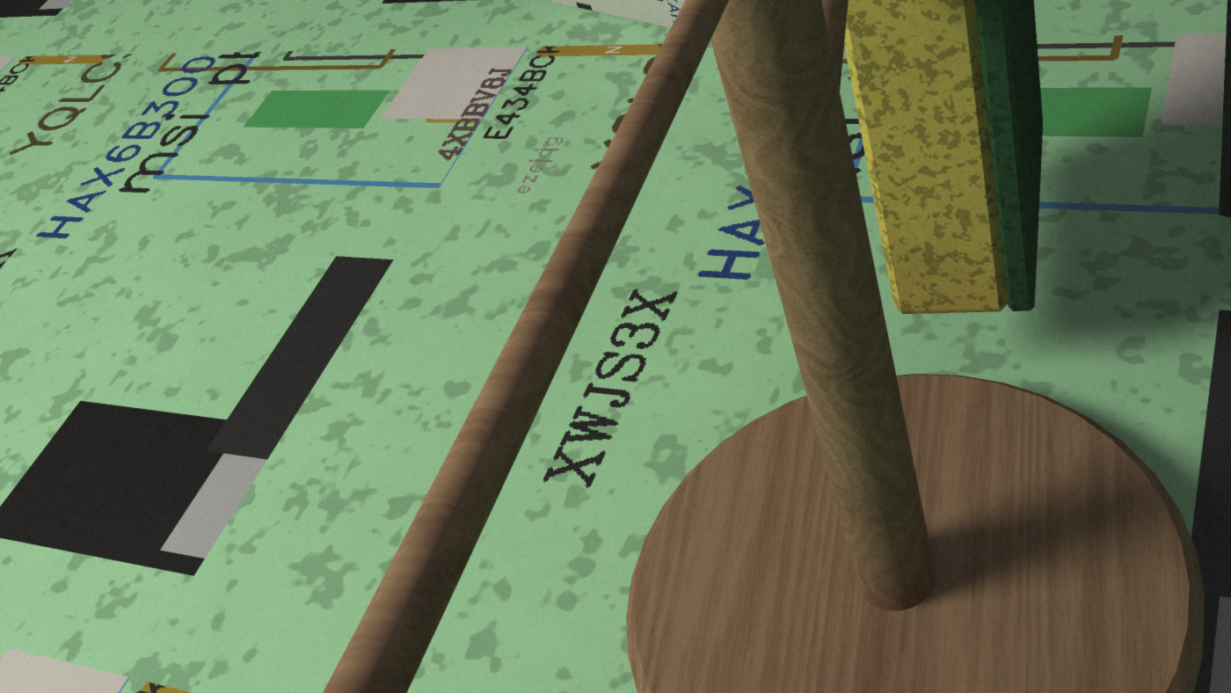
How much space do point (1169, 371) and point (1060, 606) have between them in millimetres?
84

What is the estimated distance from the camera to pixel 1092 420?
327mm

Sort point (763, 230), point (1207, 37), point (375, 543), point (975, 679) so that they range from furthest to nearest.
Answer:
1. point (1207, 37)
2. point (375, 543)
3. point (975, 679)
4. point (763, 230)

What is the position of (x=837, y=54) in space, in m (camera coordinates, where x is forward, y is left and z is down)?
(0.237, -0.038, -0.050)

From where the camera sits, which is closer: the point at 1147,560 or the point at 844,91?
the point at 1147,560

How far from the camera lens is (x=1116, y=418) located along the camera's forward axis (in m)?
0.339

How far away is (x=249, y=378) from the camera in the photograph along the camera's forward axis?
1.451 feet

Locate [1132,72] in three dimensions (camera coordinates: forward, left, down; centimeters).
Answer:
(42.6, -16.0, -8.5)

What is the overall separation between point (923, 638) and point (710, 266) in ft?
0.507

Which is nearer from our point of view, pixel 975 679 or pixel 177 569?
pixel 975 679

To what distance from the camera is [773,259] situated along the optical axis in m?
0.236

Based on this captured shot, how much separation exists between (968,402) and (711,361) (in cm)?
8.0

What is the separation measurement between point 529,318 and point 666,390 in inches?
10.61

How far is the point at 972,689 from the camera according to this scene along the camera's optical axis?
0.938 feet

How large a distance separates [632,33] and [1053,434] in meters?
0.259

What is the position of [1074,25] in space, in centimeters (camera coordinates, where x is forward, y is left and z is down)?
(45.0, -15.0, -10.5)

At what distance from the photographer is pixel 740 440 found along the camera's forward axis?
1.146ft

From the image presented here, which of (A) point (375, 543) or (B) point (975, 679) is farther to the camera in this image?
(A) point (375, 543)

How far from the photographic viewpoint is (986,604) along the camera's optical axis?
0.298 m

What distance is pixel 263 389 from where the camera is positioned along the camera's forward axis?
0.437 metres

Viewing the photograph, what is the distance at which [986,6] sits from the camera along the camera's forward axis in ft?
0.890

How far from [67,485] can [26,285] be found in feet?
0.388

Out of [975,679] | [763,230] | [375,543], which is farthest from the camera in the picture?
[375,543]
